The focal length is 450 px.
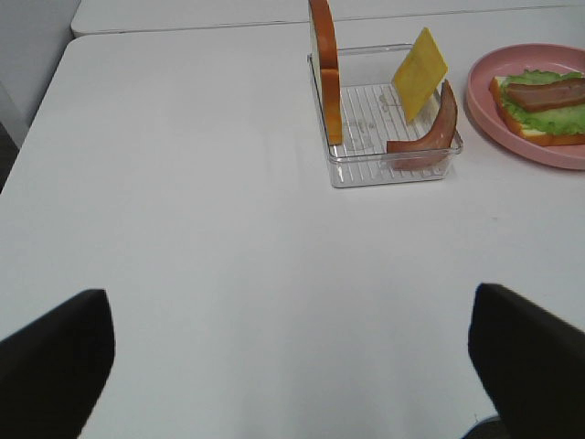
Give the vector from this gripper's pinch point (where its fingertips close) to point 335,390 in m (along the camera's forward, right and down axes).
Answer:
(0.223, 0.034, 0.113)

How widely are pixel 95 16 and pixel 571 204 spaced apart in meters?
0.709

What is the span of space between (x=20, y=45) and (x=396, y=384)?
576 millimetres

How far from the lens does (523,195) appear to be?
46.5 cm

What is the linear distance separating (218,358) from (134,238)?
0.152 meters

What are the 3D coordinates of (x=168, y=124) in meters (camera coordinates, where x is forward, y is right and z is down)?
(0.549, -0.148, -0.090)

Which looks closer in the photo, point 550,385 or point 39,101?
point 550,385

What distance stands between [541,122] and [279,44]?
0.362 metres

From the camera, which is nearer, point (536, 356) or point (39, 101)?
point (536, 356)

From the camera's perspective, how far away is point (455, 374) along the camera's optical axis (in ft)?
1.146

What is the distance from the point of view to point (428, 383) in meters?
0.345

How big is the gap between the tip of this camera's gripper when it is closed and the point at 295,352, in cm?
25.9

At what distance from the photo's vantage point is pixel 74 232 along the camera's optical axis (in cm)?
44.6

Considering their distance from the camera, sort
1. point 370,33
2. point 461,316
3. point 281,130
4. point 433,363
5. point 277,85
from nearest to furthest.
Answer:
point 433,363
point 461,316
point 281,130
point 277,85
point 370,33

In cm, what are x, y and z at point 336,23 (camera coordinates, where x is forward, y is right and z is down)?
(69.4, 7.0, -26.9)

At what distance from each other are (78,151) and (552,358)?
53.1 cm

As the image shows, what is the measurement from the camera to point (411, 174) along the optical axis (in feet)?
1.552

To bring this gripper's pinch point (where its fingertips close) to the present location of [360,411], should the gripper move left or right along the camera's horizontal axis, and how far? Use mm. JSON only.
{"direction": "right", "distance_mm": 51}

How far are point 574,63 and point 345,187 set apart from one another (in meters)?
0.357

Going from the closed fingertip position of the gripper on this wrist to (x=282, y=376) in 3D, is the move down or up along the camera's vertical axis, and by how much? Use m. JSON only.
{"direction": "down", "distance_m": 0.105}

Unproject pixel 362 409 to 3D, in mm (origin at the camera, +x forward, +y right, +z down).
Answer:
(334, 53, 154)

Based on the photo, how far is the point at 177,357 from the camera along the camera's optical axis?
1.191 ft

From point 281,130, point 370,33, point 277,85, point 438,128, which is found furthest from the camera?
point 370,33

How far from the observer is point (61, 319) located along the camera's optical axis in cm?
9.8

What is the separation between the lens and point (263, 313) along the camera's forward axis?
1.267ft

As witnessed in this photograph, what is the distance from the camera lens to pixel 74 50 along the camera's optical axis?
659 mm

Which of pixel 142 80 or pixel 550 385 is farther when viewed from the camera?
pixel 142 80
